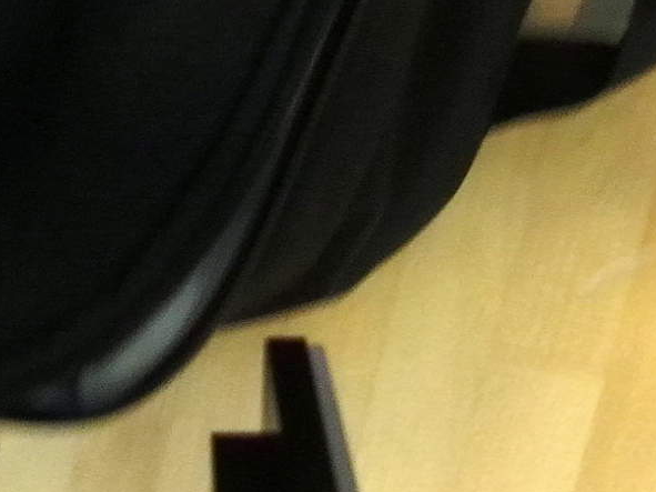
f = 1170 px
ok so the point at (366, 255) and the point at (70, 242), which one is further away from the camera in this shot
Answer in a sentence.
The point at (366, 255) is more distant.

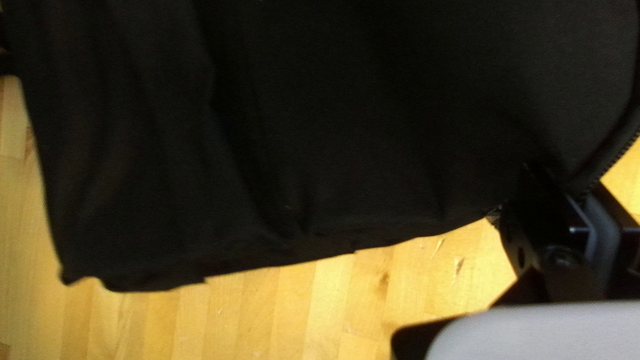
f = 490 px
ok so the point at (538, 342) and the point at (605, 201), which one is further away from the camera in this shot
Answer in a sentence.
The point at (605, 201) is more distant.

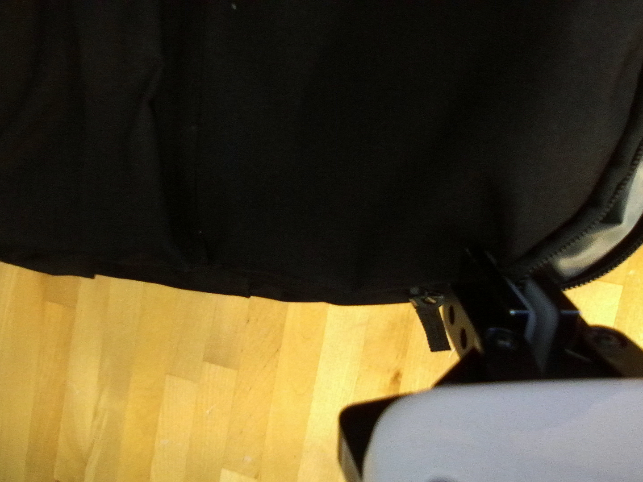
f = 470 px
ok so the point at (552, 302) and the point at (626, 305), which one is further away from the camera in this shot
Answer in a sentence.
The point at (626, 305) is more distant.

